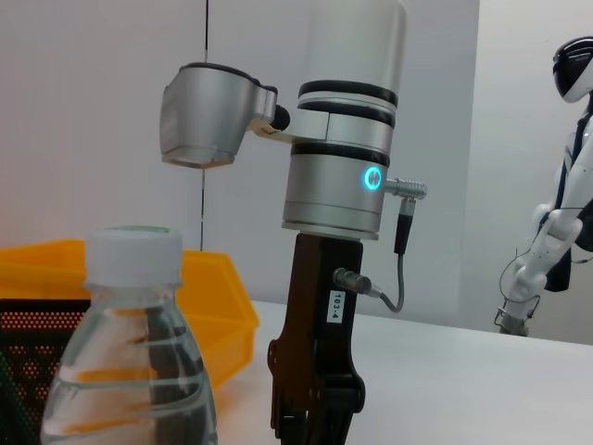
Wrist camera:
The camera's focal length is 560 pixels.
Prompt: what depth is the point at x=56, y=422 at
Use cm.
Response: 18.2 cm

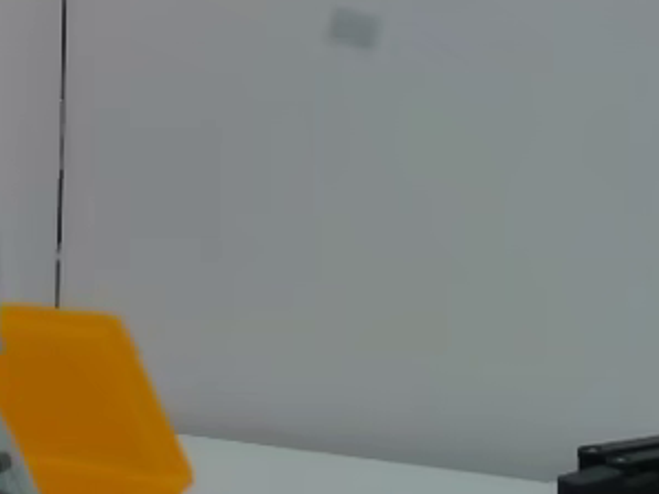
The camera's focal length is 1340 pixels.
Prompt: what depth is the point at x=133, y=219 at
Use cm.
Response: 87.0 cm

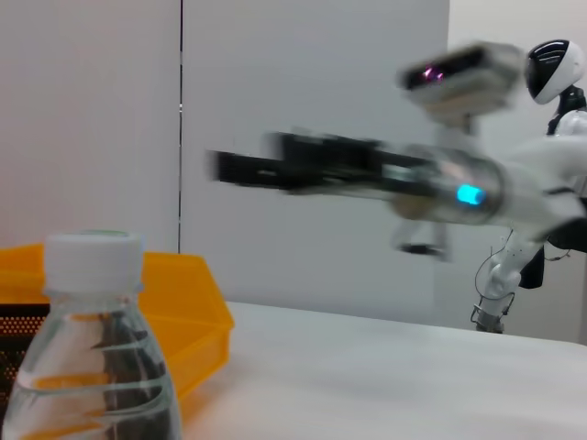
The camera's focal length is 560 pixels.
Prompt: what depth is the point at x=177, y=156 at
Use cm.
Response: 88.9 cm

